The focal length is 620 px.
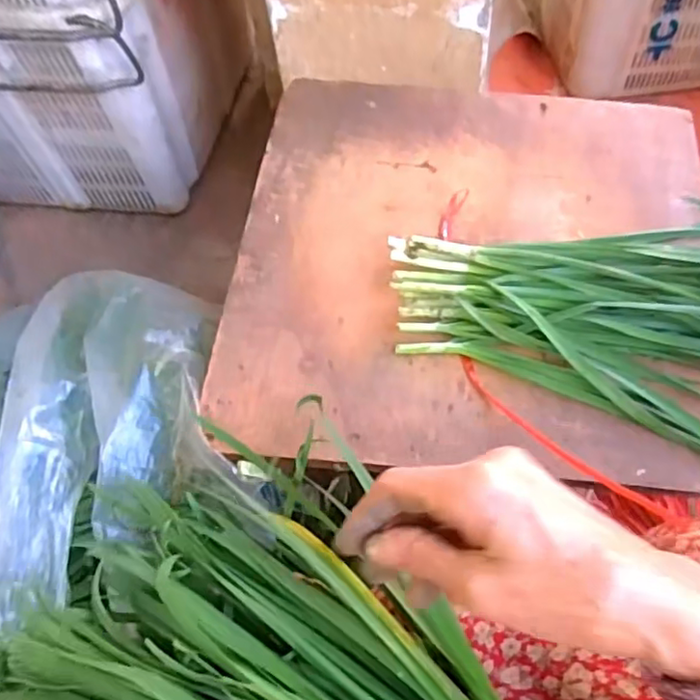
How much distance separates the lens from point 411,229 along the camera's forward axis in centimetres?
58.6

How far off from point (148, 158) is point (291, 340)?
69.5 centimetres

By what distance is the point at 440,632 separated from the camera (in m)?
0.32

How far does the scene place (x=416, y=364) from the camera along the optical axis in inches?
19.79

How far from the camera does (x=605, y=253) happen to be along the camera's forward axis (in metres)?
0.51

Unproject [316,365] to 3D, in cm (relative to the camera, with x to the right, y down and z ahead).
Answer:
(-2.4, 1.7, 50.8)

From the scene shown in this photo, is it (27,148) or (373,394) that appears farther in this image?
(27,148)

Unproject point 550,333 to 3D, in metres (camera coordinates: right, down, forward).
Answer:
(0.155, -0.011, 0.469)

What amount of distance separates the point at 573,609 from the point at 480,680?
132mm

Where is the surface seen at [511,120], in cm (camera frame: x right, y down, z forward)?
(16.9, -22.7, 66.1)

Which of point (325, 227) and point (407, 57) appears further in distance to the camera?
point (407, 57)

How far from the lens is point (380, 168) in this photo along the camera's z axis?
2.059 ft

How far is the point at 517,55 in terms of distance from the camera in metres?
1.33

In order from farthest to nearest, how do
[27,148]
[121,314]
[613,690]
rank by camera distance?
[27,148], [121,314], [613,690]

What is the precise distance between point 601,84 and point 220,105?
725 mm

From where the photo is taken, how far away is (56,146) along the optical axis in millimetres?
1103

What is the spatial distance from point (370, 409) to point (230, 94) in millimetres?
1010

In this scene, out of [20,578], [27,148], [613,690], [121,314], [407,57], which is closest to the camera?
[613,690]

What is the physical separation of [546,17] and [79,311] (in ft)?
3.59

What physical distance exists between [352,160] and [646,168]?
286mm

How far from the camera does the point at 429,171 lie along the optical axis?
2.057 feet

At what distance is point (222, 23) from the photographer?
4.095ft

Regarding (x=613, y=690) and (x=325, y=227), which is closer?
(x=613, y=690)
